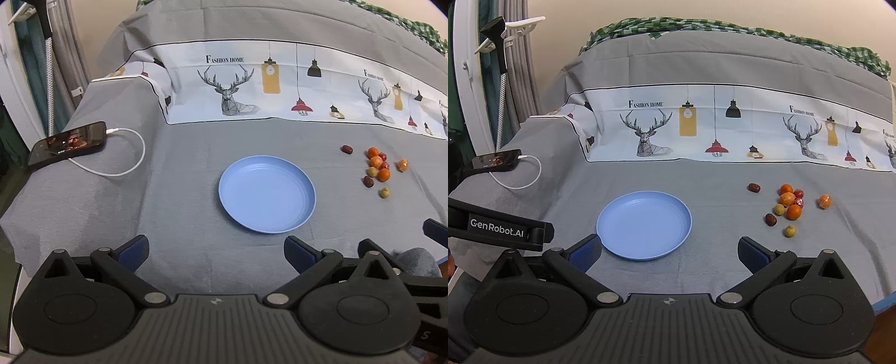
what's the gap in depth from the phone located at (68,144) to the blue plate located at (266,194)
around 13.4 cm

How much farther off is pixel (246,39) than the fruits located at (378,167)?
around 11.1 cm

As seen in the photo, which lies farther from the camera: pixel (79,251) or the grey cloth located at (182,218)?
the grey cloth located at (182,218)

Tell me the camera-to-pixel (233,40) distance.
around 56.5 cm

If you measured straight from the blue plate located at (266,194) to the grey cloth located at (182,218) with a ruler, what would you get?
around 17.7 cm

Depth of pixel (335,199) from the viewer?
around 40.7 cm

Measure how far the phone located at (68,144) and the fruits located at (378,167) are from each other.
around 72.1 cm

